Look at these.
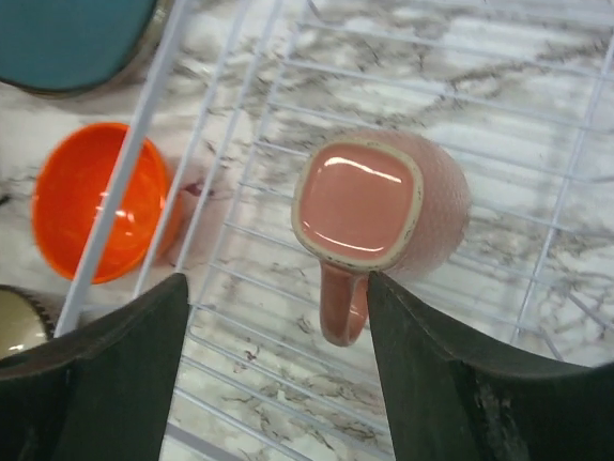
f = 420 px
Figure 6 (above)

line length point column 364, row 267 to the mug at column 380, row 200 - 2.5 cm
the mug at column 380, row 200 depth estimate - 14.9 cm
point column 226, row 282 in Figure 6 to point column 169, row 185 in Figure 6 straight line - 8.3 cm
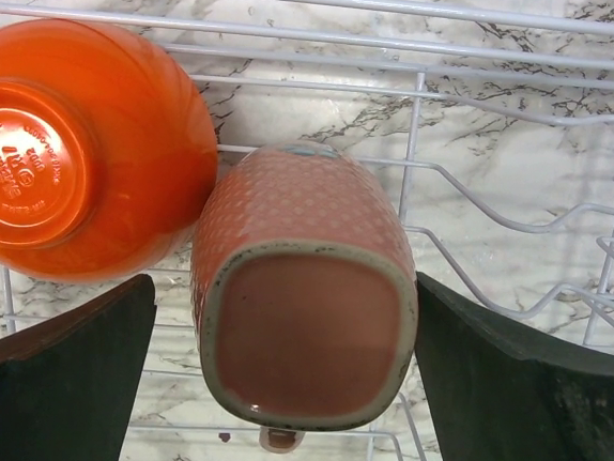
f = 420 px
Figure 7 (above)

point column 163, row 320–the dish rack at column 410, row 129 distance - 17.0 cm
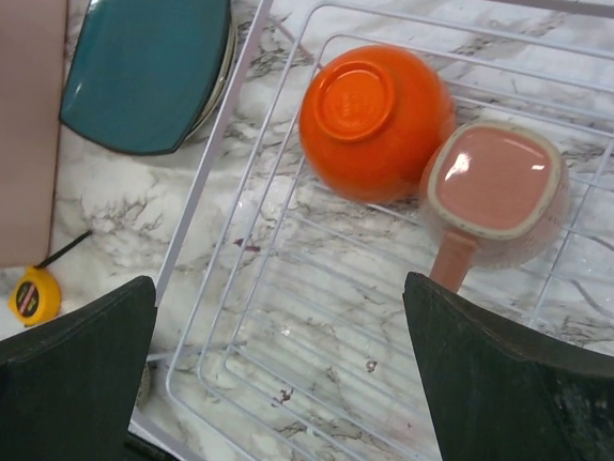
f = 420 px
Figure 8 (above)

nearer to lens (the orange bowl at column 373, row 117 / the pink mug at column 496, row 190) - the pink mug
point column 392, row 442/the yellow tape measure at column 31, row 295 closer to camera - point column 392, row 442
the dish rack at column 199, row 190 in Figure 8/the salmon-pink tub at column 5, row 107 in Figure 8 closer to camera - the dish rack
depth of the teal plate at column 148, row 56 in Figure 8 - 39.2 cm
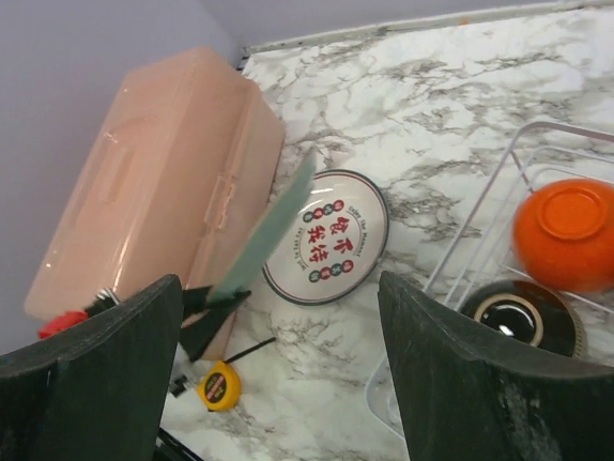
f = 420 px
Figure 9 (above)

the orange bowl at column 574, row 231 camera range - 36.3 cm
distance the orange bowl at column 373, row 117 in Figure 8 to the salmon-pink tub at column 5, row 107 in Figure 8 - 38.0 cm
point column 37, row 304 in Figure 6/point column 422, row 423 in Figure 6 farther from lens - point column 37, row 304 in Figure 6
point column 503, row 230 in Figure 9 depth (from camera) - 47.7 cm
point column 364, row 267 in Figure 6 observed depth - 15.0 cm
